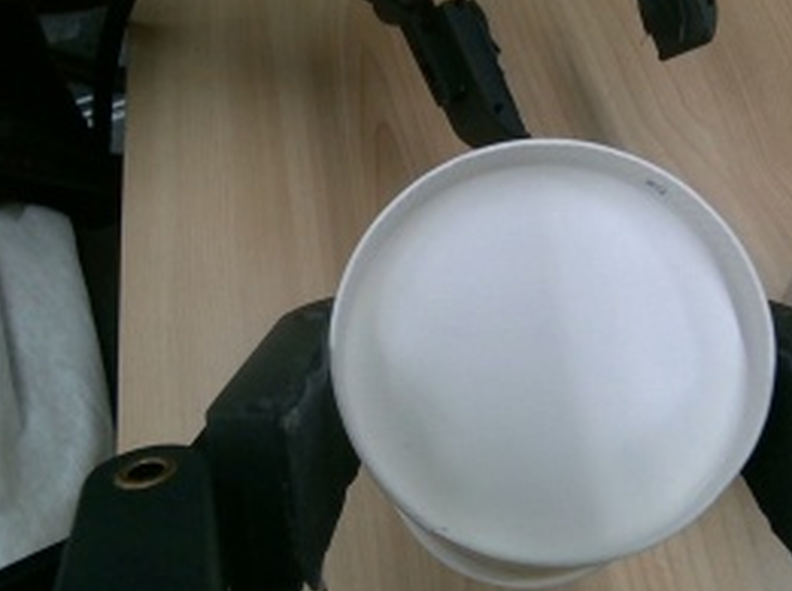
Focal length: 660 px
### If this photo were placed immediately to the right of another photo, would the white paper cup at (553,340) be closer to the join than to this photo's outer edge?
no

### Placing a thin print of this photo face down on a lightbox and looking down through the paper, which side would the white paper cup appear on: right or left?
left

